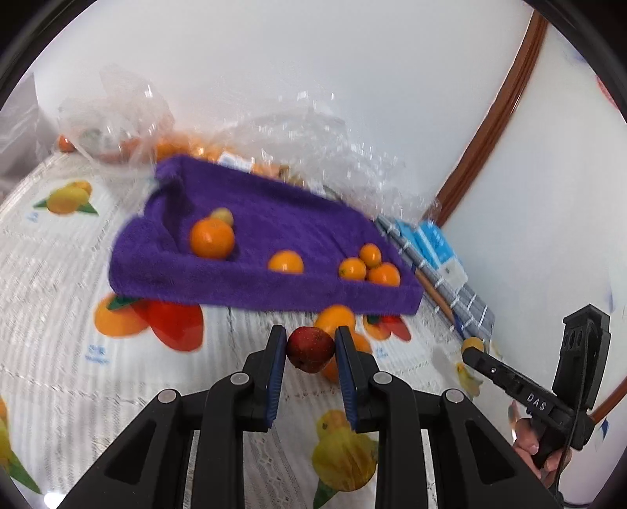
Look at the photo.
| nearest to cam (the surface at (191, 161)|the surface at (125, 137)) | the surface at (125, 137) |
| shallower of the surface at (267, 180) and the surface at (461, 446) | the surface at (461, 446) |
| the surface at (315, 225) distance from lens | 368 mm |
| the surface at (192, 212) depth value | 236 mm |
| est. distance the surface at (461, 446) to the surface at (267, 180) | 360 mm |
